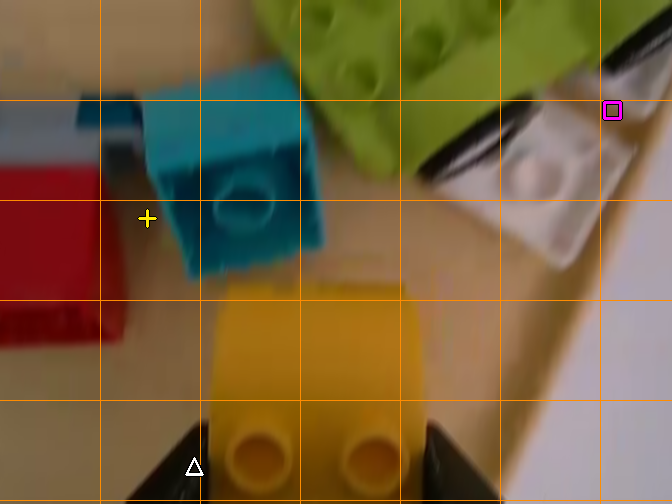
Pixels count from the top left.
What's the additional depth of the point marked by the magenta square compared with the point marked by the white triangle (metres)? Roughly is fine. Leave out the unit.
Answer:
0.06
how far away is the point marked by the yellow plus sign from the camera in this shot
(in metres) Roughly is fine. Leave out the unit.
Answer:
0.13
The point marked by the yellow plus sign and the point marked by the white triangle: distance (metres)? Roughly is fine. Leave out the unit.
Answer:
0.07
